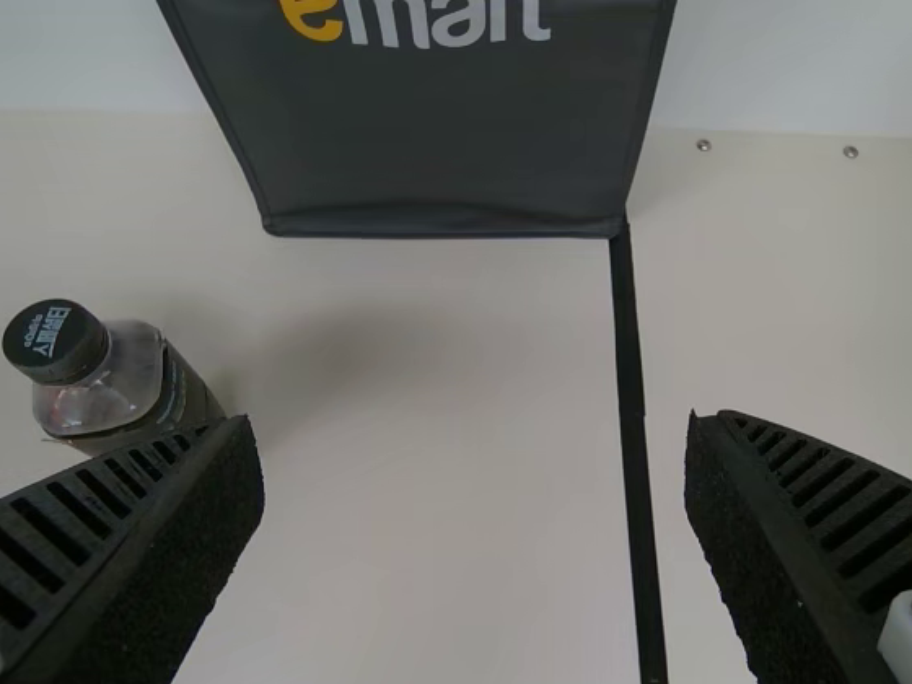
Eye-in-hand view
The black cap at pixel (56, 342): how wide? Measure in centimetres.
4.1 centimetres
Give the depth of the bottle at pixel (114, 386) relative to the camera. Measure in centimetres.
32.4 centimetres
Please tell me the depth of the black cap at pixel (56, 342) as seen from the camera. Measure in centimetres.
29.6 centimetres
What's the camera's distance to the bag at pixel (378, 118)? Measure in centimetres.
41.5 centimetres
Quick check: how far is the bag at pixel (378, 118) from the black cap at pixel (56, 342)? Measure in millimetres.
232 millimetres
